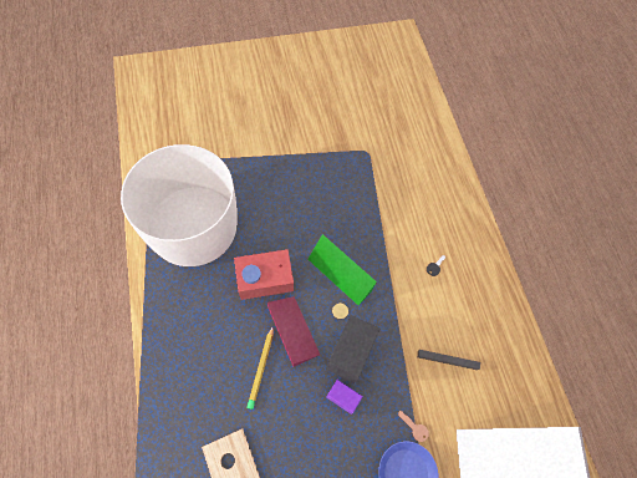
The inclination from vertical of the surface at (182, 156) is 1°.
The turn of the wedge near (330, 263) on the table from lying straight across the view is 43°.
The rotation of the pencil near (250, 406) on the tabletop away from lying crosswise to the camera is 77°.
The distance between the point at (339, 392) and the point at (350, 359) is 0.06 metres.
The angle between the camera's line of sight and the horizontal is 66°.
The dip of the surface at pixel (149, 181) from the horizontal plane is 87°.
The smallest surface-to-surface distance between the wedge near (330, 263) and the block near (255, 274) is 0.03 metres.
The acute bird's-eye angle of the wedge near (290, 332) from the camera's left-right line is 66°.
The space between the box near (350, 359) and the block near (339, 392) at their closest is 0.01 metres.
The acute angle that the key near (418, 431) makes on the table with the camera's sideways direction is 54°.
